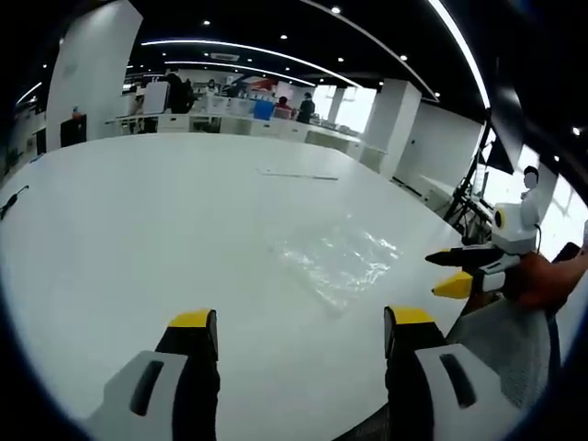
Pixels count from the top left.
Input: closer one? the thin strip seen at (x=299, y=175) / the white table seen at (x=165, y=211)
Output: The white table
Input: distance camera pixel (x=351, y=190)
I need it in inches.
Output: 26 in
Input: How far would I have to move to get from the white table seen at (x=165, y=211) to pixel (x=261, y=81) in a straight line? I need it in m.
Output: 7.14 m
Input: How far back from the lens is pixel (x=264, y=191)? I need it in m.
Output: 0.47 m
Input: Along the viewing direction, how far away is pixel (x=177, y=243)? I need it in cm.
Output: 25 cm
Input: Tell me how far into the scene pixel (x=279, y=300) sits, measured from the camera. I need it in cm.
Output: 23 cm
